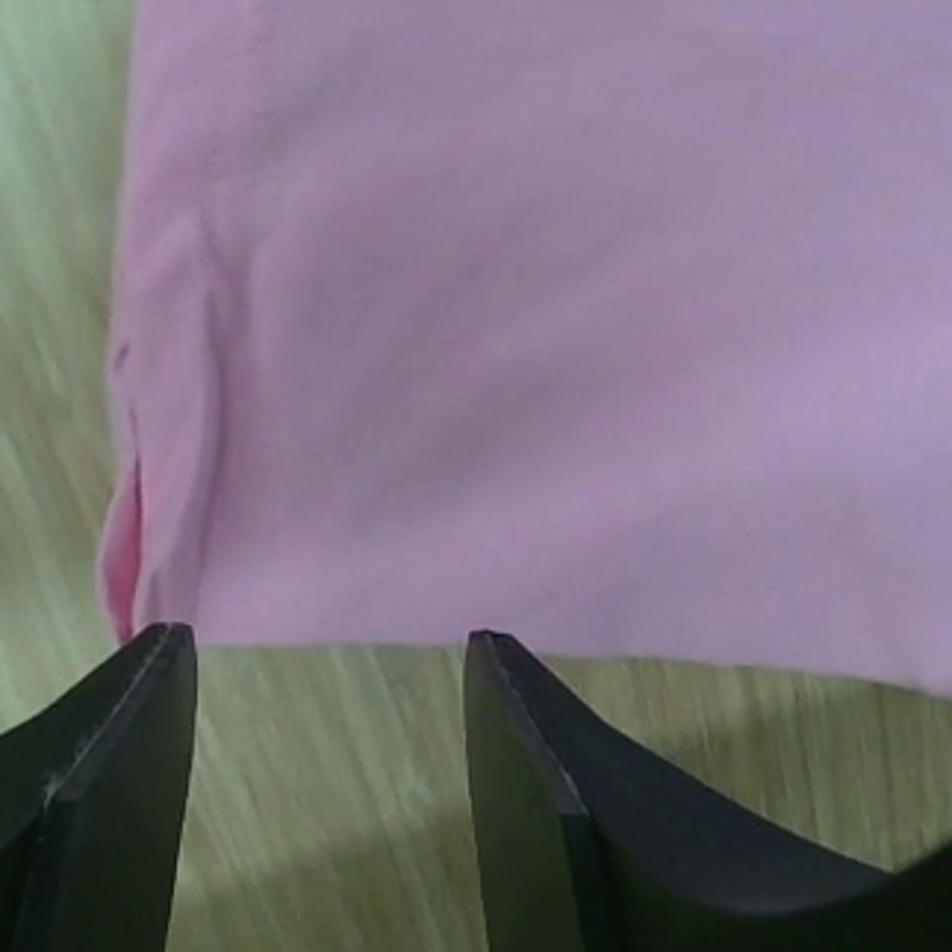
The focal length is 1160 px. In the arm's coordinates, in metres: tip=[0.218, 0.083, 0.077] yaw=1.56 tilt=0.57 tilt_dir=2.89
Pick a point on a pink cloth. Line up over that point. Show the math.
Pink cloth: at (576, 257)
Where the gripper would land: (272, 501)
Error right in the picture ≈ 0.054 m
Error up in the picture ≈ 0.044 m
Picture right, in the arm's axes = (cos(yaw), sin(yaw)) = (cos(1.56), sin(1.56)) = (0.011, 1.000)
Picture up, in the arm's axes = (-sin(yaw), cos(yaw)) = (-1.000, 0.011)
Move = error right × picture right + error up × picture up = 0.054 × (0.011, 1.000) + 0.044 × (-1.000, 0.011) = (-0.043, 0.054) m
Target = tip + move = (0.218, 0.083) + (-0.043, 0.054) = (0.175, 0.137) m
Distance to move = √((-0.043)² + 0.054²) = 0.069 m
Lined up already (within 0.02 m)? 0.069 ≥ 0.02, so no
